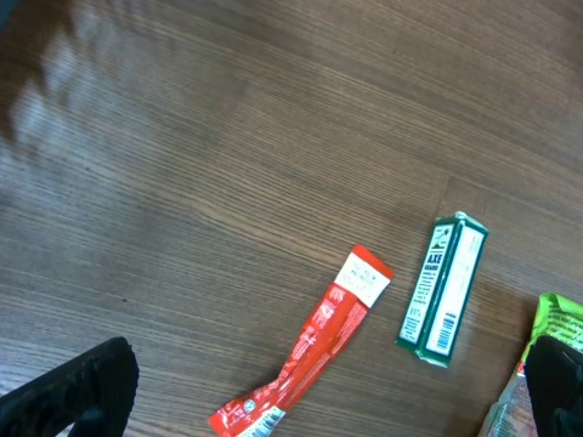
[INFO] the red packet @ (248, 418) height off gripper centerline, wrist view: 14 centimeters down
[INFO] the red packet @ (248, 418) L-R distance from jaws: 5 centimeters to the left
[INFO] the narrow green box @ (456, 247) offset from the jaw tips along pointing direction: 16 centimeters
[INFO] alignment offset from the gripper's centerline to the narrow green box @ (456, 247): 8 centimeters to the right and 6 centimeters down
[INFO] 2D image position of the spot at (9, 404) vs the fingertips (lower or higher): lower
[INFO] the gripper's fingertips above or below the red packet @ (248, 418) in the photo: above
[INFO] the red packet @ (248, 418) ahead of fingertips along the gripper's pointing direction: 9 centimeters
